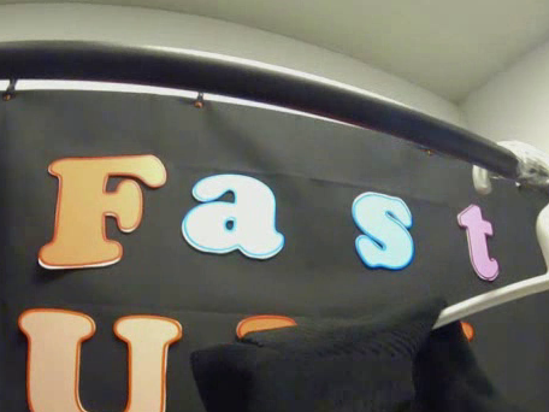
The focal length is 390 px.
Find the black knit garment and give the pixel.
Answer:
(317, 383)

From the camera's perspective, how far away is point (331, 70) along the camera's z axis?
1.85 meters

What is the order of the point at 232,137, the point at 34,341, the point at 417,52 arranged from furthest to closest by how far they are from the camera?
the point at 417,52
the point at 232,137
the point at 34,341

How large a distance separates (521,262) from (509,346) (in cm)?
25.1

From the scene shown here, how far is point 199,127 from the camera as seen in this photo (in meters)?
0.99

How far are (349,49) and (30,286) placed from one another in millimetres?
2073

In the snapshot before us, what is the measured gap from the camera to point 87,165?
805 millimetres

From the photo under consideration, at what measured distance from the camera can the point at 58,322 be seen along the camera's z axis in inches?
23.03

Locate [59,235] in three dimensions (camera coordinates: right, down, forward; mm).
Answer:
(-430, 51, 688)

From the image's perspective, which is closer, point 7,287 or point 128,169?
point 7,287

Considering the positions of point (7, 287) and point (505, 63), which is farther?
point (505, 63)

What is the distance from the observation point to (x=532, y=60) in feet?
6.33

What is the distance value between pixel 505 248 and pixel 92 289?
99.9 centimetres

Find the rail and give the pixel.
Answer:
[136, 70]

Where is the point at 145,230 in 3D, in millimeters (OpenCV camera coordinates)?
(-264, 51, 757)

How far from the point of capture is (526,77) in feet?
6.22

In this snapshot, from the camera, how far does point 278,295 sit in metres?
0.75

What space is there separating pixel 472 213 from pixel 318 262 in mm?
485

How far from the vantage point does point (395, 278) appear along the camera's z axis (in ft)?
2.76
